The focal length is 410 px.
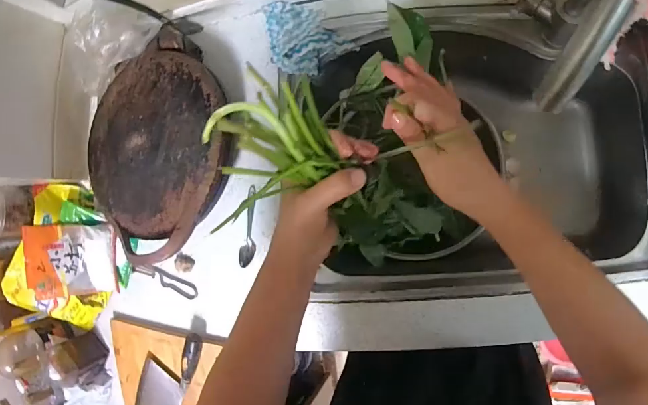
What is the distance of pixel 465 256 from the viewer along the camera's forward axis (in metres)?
0.530

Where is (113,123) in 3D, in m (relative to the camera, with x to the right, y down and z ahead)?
(-0.330, -0.121, 0.564)

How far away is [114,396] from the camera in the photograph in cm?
72.1

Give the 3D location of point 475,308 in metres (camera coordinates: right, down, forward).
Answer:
(0.208, 0.149, 0.529)

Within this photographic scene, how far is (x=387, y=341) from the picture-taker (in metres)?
0.562

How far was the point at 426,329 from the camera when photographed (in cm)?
54.7

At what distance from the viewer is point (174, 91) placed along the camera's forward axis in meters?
0.542

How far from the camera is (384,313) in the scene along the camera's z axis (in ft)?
1.855

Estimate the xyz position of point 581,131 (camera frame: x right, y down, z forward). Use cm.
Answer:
(44.6, -13.2, 60.8)

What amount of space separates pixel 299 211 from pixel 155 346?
49.8 centimetres

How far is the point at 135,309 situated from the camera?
696mm

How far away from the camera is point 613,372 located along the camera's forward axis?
0.737ft

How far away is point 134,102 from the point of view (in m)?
0.551

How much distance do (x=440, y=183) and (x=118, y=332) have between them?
0.669 meters
